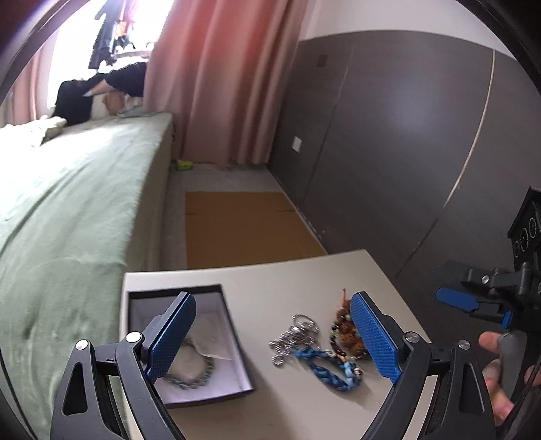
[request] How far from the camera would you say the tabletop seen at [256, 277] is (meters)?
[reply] That's 0.300 m.
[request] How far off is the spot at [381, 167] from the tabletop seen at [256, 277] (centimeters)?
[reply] About 69.6 cm.
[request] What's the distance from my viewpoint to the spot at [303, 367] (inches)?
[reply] Close to 8.2 in.
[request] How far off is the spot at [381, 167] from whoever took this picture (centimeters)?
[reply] Roughly 71.2 cm from the viewpoint.
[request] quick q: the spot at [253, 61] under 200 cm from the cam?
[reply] Yes
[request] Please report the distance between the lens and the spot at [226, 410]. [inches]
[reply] Its depth is about 6.0 in.
